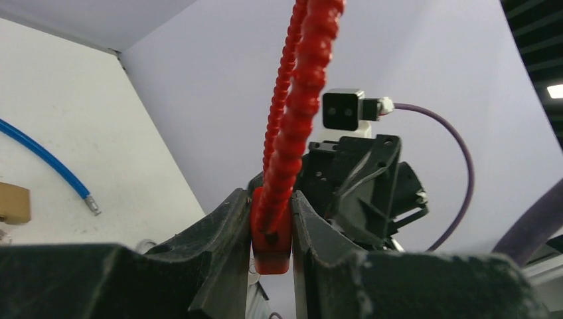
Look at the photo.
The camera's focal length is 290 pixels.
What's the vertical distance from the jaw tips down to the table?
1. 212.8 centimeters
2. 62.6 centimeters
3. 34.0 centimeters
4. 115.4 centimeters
3.
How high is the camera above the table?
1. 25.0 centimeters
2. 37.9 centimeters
2.
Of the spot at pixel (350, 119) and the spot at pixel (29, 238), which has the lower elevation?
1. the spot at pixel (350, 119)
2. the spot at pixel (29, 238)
2.
